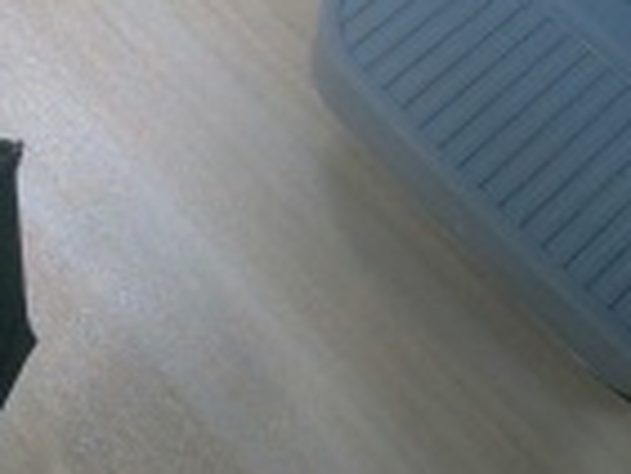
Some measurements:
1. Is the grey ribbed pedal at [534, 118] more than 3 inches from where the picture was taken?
yep
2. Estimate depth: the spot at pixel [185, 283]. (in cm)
12.7 centimeters
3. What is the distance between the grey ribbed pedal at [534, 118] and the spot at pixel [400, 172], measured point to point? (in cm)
1.8 centimeters
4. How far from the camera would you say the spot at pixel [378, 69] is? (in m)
0.123 meters
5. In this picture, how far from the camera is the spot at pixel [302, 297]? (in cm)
12.8 centimeters
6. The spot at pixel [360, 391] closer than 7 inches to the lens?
yep
